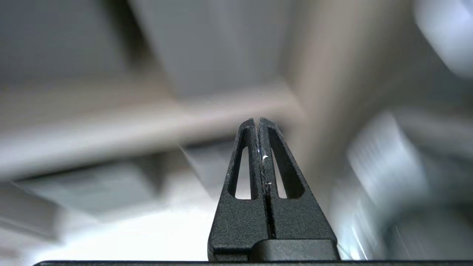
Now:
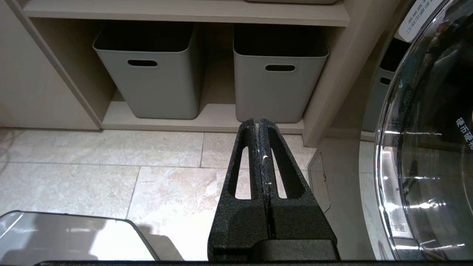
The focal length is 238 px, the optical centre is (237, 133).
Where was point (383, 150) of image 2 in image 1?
out of view
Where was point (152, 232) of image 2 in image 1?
out of view
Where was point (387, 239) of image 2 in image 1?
out of view
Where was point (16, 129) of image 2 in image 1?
out of view
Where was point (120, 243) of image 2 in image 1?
out of view
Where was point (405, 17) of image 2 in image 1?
[359, 171]
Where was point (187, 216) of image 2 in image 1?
out of view
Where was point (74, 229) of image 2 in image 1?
out of view
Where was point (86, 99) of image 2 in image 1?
[28, 226]
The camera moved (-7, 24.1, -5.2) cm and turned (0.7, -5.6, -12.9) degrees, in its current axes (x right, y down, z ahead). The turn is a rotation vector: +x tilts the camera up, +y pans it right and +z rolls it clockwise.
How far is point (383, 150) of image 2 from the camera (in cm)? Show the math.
In image 1: out of view, so can't triangulate
Depth by eye ≈ 36.7 cm
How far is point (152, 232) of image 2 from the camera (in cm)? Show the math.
In image 1: out of view, so can't triangulate
Depth by eye ≈ 67.0 cm
